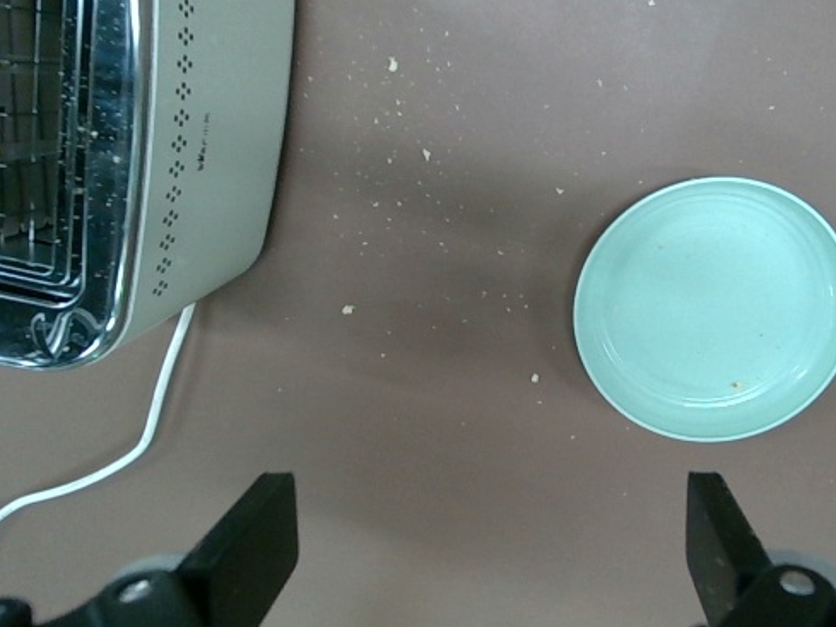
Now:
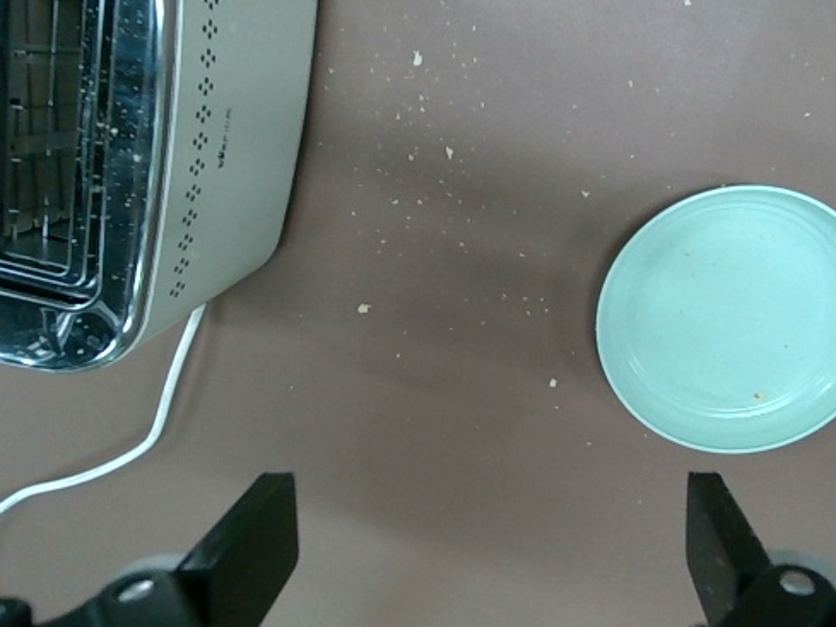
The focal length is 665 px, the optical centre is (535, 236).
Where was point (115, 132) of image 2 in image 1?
[95, 135]
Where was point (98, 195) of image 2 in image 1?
[80, 196]
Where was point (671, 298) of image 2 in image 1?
[646, 290]
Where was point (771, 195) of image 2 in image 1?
[740, 187]
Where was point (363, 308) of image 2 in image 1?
[347, 309]
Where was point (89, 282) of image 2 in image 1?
[73, 281]
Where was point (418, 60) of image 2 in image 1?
[393, 66]
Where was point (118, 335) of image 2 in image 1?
[102, 333]
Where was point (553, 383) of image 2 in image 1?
[535, 378]
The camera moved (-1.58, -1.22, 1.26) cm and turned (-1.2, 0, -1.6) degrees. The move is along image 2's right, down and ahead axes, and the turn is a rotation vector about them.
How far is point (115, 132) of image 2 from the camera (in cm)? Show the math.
In image 1: (95, 135)
Lens distortion: small
With the camera's turn undone = (95, 135) rotated by (1.2, 0, 1.6) degrees = (97, 108)
Shift in y = 108 - 132 = -24 px
Pixels from centre = 108 - 236 = -128 px
Depth = (focal length · move down - pixels from centre · move ahead) / shift = (665 · (-1.22) - (-128) · 1.26) / (-24) = (-811.3 - (-161.28)) / (-24) = -650.02 / (-24) = 27.1 cm
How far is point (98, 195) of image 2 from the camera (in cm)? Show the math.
In image 1: (80, 196)
Lens distortion: small
With the camera's turn undone = (80, 196) rotated by (1.2, 0, 1.6) degrees = (81, 169)
Shift in y = 169 - 195 = -26 px
Pixels from centre = 169 - 236 = -67 px
Depth = (focal length · move down - pixels from centre · move ahead) / shift = (665 · (-1.22) - (-67) · 1.26) / (-26) = (-811.3 - (-84.42)) / (-26) = -726.88 / (-26) = 28.0 cm
